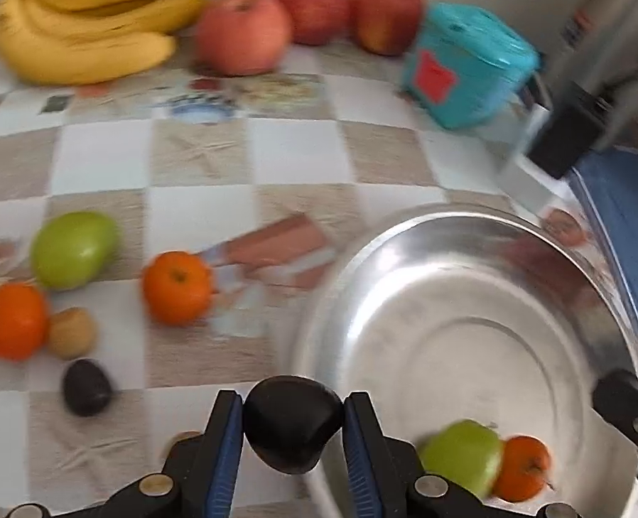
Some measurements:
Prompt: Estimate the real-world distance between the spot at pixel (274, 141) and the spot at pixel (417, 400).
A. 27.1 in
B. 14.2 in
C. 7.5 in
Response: C.

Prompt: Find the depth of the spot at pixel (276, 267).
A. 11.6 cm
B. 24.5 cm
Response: B.

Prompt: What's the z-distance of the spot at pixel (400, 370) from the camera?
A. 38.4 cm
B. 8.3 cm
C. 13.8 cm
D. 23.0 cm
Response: D.

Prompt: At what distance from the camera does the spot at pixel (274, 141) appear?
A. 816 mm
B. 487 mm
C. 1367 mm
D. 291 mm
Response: D.

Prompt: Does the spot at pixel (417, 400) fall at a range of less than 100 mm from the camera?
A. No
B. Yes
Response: A.

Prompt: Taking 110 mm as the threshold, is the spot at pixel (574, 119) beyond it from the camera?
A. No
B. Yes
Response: B.

